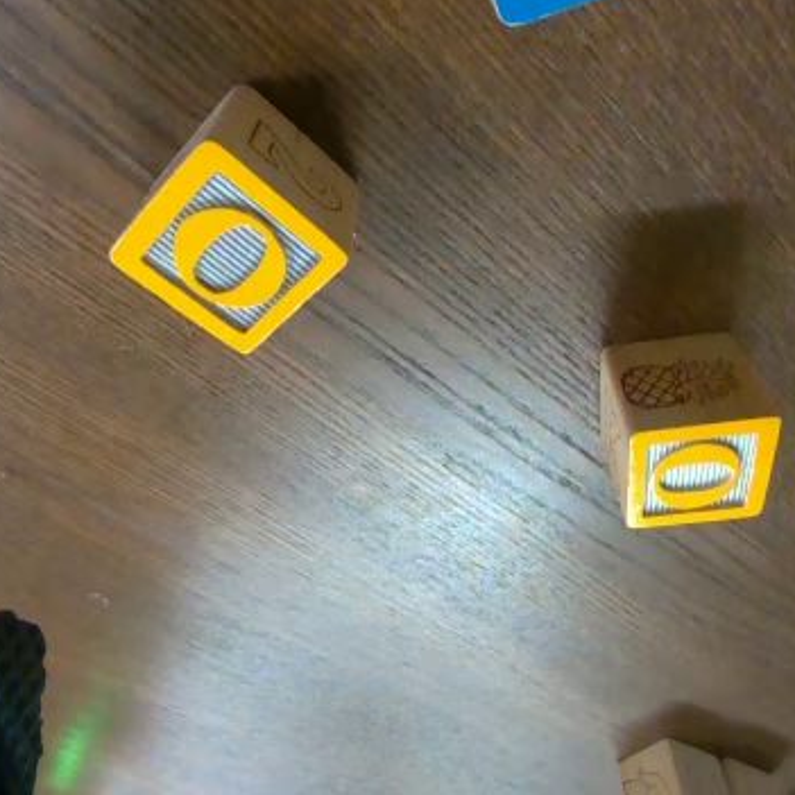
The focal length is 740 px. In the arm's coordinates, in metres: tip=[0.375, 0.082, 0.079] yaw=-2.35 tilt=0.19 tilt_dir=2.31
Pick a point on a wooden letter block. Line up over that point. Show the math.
Wooden letter block: at (687, 413)
Spot straight below the gripper: (404, 302)
Gap right in the image: about 0.058 m
Gap up in the image: about -0.009 m
Image right, in the arm's axes = (cos(yaw), sin(yaw)) = (cos(-2.35), sin(-2.35)) = (-0.703, -0.711)
Image up, in the arm's axes = (-sin(yaw), cos(yaw)) = (0.711, -0.703)
Move = gap right * image right + gap up * image up = 0.058 * (-0.703, -0.711) + (-0.009) * (0.711, -0.703) = (-0.047, -0.035) m
Target = tip + move = (0.375, 0.082) + (-0.047, -0.035) = (0.328, 0.047) m
Distance to move = sqrt((-0.047)^2 + (-0.035)^2) = 0.059 m
Lined up before moving (within 0.02 m)? 0.059 >= 0.02, so no
